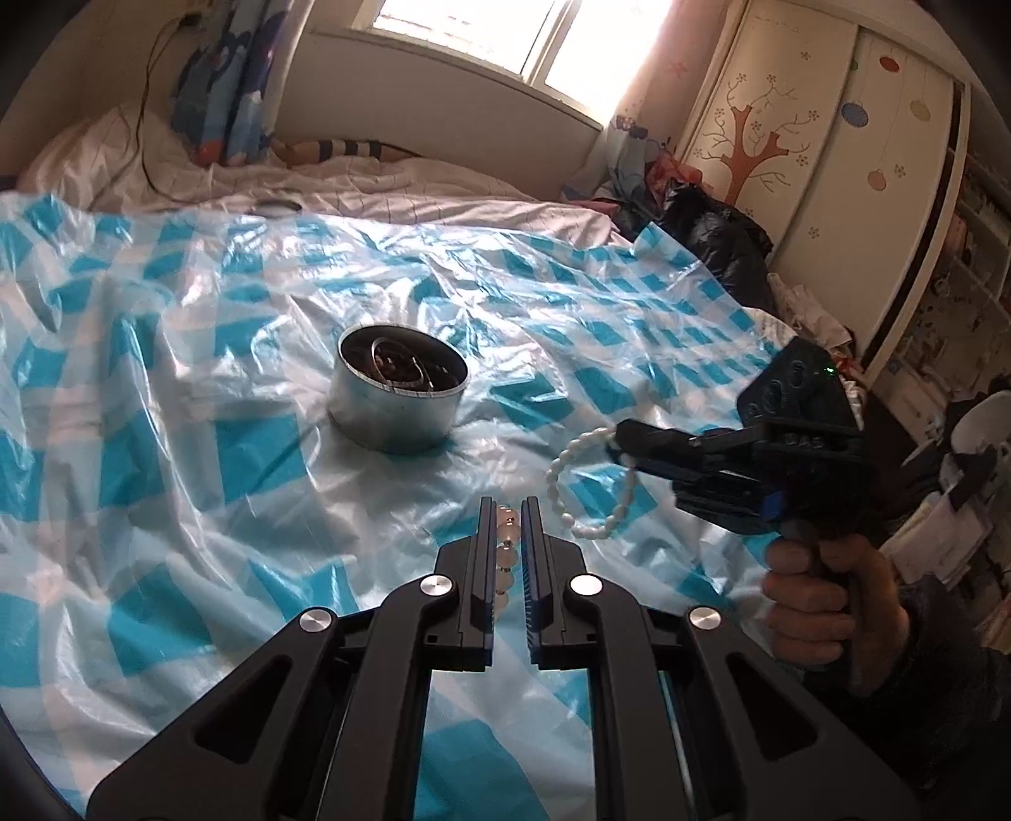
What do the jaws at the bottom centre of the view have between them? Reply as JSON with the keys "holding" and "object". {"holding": true, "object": "beaded bracelet"}
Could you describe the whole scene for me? A shiny checked plastic sheet is spread out in a room with a bright window, curtains and a sliding wardrobe decorated with a tree. An open round metal tin sits on the sheet with some dark items inside. Two black grippers are in view, one of them held by a person's hand on the right, and each is near or holding beaded jewellery.
Roughly how far is the round metal tin at 400,395 from the object at 714,234 in the actual scene? Spell it out. One hundred five centimetres
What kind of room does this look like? A bedroom
5 centimetres of clearance, enough for the round metal tin at 400,395? No
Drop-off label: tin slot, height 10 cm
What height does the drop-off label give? 10 cm
